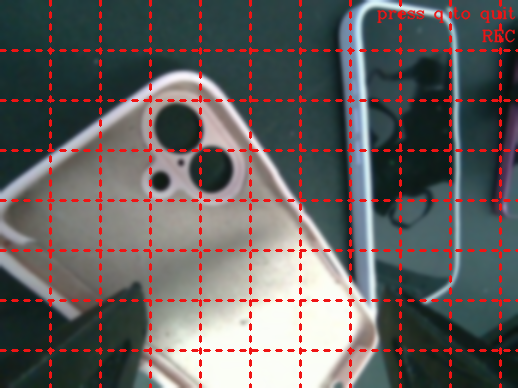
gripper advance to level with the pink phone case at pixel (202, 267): 2.0 cm
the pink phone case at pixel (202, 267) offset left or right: 2.1 cm to the left
